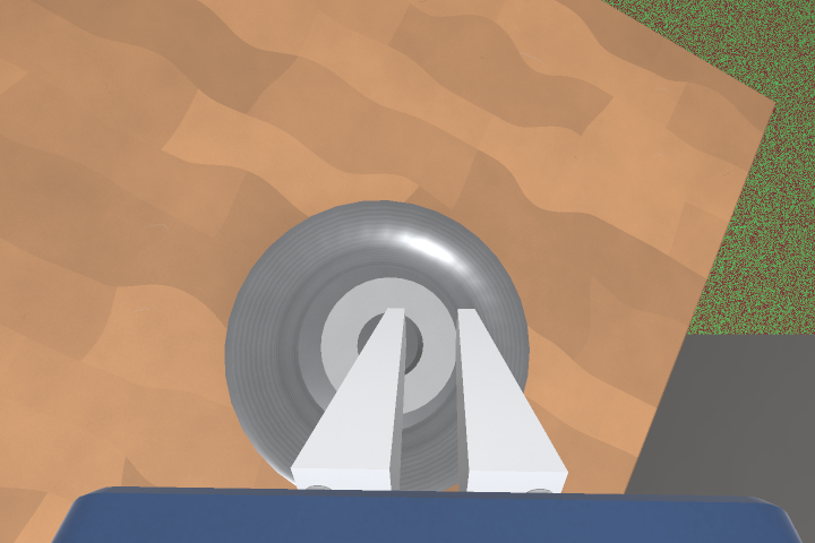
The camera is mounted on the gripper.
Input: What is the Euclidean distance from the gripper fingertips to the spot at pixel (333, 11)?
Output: 0.23 meters
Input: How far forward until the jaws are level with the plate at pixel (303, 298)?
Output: 0.10 meters
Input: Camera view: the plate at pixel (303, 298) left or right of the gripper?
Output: Left
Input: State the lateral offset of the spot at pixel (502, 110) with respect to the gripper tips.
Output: 0.04 meters to the right
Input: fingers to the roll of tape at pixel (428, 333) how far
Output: 0.12 meters
